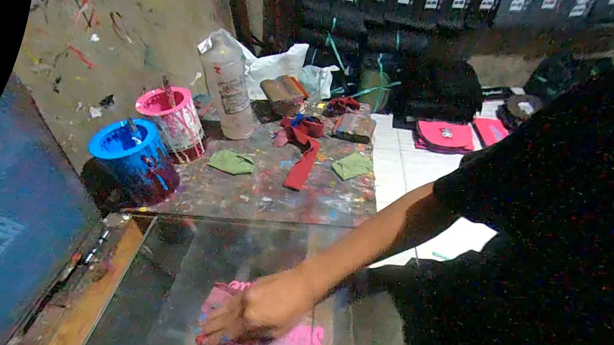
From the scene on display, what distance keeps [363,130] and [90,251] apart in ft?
1.981

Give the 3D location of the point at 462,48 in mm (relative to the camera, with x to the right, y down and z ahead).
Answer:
(1008, -801, 1802)

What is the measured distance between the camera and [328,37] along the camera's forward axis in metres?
1.574

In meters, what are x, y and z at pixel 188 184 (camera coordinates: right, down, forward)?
(-0.257, 0.026, 0.604)

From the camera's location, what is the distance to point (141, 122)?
53.5 cm

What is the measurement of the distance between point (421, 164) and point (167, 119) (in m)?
1.391

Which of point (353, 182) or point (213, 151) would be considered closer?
point (353, 182)

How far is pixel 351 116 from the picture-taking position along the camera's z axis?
0.751 meters

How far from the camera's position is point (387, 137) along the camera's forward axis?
1691 millimetres

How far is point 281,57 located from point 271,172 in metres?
0.531

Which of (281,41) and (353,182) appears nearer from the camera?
(353,182)

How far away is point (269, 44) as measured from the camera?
1.923 metres

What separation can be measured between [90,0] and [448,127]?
1.708m

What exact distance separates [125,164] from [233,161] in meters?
0.216

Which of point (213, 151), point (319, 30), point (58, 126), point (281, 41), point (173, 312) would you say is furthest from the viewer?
point (281, 41)

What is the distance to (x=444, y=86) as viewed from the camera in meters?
1.980

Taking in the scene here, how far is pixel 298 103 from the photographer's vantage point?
0.737 metres

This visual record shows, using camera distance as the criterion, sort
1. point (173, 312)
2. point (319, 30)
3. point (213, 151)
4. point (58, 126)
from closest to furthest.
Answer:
point (173, 312) < point (58, 126) < point (213, 151) < point (319, 30)

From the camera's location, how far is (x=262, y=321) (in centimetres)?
36.0

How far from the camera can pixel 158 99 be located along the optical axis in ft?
2.029

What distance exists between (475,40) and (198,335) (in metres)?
2.180

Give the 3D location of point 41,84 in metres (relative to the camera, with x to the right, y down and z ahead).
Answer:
(-0.441, -0.146, 0.462)

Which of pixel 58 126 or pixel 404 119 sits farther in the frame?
pixel 404 119
